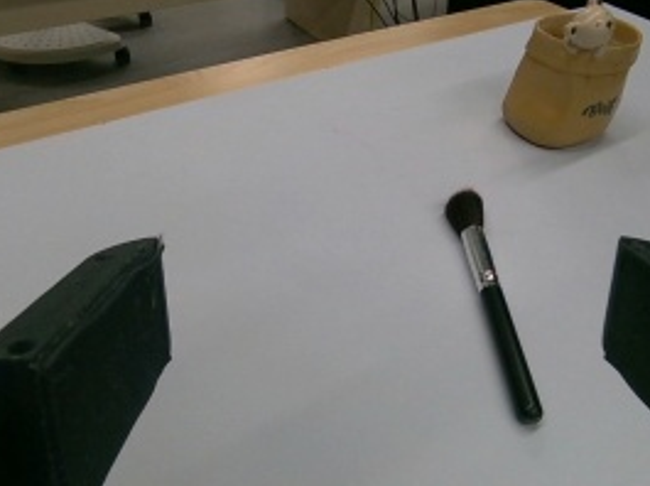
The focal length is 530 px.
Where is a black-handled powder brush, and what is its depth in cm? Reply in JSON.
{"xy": [491, 300], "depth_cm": 27.5}
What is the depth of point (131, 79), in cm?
176.7
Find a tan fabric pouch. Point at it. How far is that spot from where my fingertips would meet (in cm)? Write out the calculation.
Where the fingertips would meet: at (377, 268), depth ~ 11.4 cm
Tan fabric pouch: at (562, 79), depth ~ 36.8 cm
Ahead = object depth - fingertip depth = 36.8 - 11.4 = 25.4 cm
Right of the fingertips ~ 15.0 cm
Down from the fingertips ~ -11.4 cm
Total distance = sqrt(ahead**2 + right**2 + down**2) = sqrt(25.4**2 + 15.0**2 + (-11.4)**2) = 31.6 cm
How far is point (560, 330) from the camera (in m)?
0.27
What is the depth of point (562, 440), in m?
0.23
